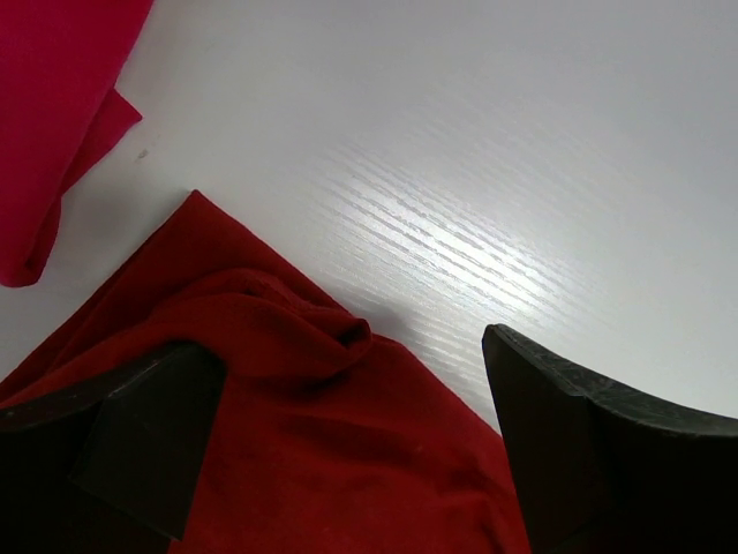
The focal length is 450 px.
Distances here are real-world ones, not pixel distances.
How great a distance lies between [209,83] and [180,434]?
118mm

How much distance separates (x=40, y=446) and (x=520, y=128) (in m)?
0.185

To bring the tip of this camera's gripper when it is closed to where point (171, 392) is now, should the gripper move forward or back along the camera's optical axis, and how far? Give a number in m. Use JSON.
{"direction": "back", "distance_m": 0.044}

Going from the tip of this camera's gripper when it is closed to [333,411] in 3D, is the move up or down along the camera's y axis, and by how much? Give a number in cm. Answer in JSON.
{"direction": "down", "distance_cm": 3.2}

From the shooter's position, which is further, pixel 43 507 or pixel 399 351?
pixel 399 351

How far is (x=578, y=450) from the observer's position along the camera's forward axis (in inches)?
3.21

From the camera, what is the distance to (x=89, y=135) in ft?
0.454

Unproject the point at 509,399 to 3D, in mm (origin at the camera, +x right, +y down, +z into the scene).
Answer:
(37, 31, 122)

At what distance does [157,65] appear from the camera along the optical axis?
153 mm

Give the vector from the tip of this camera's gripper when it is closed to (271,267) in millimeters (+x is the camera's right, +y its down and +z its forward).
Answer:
(-31, -22, 16)

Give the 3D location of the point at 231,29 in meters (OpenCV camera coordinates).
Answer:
(-0.050, -0.089, 0.157)

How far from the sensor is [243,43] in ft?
0.521

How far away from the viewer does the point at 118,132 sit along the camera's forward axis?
14.6 centimetres

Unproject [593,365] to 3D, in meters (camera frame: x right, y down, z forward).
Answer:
(0.102, 0.038, 0.206)

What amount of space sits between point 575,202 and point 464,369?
0.087m

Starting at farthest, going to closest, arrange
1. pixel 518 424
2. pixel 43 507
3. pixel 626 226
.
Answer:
1. pixel 626 226
2. pixel 518 424
3. pixel 43 507

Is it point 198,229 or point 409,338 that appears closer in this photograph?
point 198,229

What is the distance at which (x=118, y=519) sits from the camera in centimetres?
8.4

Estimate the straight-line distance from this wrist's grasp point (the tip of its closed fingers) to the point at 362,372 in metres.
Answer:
0.029

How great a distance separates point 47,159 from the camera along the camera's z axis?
0.121m

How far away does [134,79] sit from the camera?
5.99 inches

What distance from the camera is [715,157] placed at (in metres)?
0.208

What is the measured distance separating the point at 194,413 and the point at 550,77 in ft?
0.601

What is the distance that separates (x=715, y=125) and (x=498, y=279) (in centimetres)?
12.7

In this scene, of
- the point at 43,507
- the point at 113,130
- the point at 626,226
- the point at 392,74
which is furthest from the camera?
the point at 626,226

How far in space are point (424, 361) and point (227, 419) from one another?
0.263 ft

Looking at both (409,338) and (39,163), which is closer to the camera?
(39,163)
